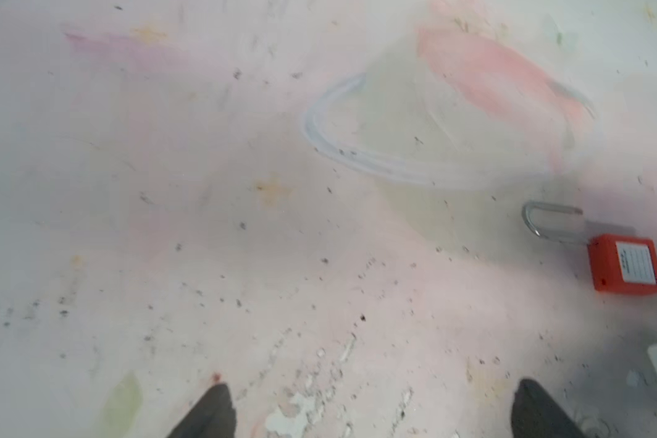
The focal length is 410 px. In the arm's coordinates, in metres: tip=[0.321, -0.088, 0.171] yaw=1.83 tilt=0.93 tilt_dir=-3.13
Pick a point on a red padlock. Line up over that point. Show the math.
Red padlock: pixel (625, 263)
Spot straight below the gripper: (274, 380)
Error right in the image ≈ 0.249 m
Error up in the image ≈ 0.068 m
Image right, in the arm's axes = (cos(yaw), sin(yaw)) = (cos(1.83), sin(1.83)) = (-0.256, 0.967)
Image up, in the arm's axes = (-sin(yaw), cos(yaw)) = (-0.967, -0.256)
Move = error right * image right + error up * image up = 0.249 * (-0.256, 0.967) + 0.068 * (-0.967, -0.256) = (-0.130, 0.223) m
Goal = tip + move = (0.321, -0.088) + (-0.130, 0.223) = (0.191, 0.135) m
Distance to move = sqrt((-0.130)^2 + 0.223^2) = 0.258 m
Lined up already (within 0.02 m)? 0.258 >= 0.02, so no
